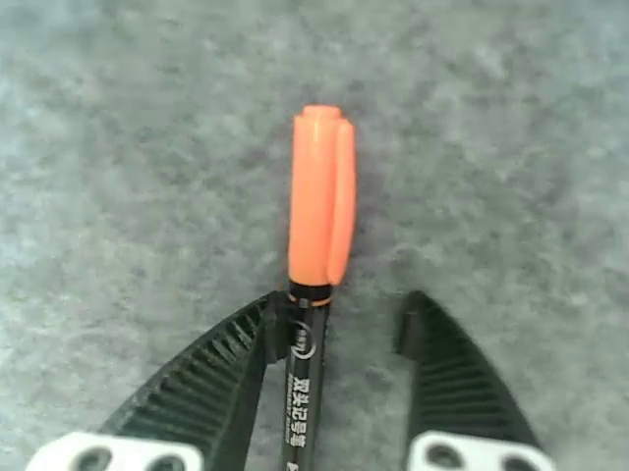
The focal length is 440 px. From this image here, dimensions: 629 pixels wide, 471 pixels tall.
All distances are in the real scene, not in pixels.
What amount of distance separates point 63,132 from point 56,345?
6.0 cm

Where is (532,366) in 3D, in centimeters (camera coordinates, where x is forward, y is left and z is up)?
(12.6, -5.9, -3.7)

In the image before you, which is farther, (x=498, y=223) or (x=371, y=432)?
(x=371, y=432)

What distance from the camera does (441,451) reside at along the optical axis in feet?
0.25

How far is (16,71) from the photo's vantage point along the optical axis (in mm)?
100

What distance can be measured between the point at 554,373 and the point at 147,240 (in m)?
0.12

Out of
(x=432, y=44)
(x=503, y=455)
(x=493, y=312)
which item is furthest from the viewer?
(x=493, y=312)

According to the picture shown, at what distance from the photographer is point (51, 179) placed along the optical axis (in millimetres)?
109

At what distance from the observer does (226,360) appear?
0.10 m

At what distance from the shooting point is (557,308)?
11.9 cm

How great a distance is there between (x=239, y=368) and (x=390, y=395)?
0.05 metres

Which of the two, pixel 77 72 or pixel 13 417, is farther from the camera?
pixel 13 417

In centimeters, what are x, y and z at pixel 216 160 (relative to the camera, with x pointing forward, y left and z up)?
(10.7, 2.6, 1.8)

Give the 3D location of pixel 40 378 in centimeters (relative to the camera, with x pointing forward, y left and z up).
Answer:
(12.9, 8.2, -4.1)

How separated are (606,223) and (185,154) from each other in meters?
0.10

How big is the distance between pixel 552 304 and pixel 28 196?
0.453ft

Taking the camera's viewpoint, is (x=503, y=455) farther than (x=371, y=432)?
No

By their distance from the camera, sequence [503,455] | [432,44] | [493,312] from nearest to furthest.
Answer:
[503,455] → [432,44] → [493,312]

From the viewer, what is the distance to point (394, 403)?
131 mm

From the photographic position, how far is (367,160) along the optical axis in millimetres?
106

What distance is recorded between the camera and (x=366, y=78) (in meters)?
0.10

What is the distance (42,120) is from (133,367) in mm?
70

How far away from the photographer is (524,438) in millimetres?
79
